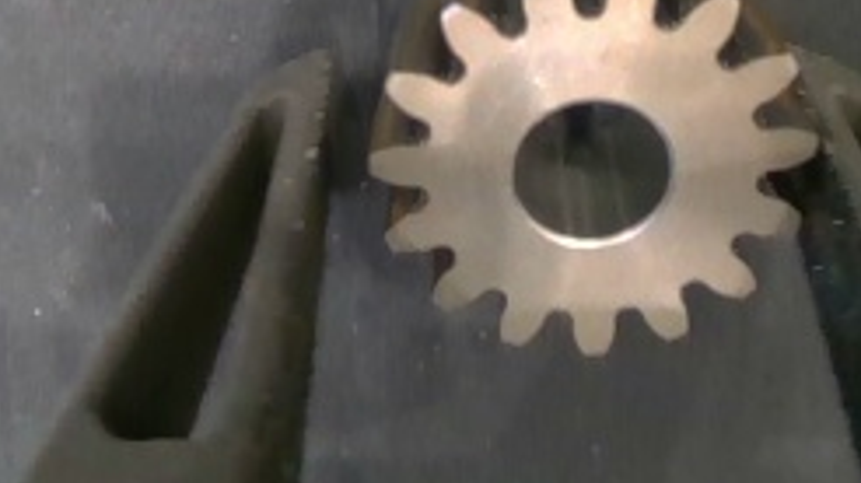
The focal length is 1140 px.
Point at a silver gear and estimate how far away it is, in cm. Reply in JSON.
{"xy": [617, 61], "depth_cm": 10.3}
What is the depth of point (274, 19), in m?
0.13
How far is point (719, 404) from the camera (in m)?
0.15
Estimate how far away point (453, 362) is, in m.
0.15
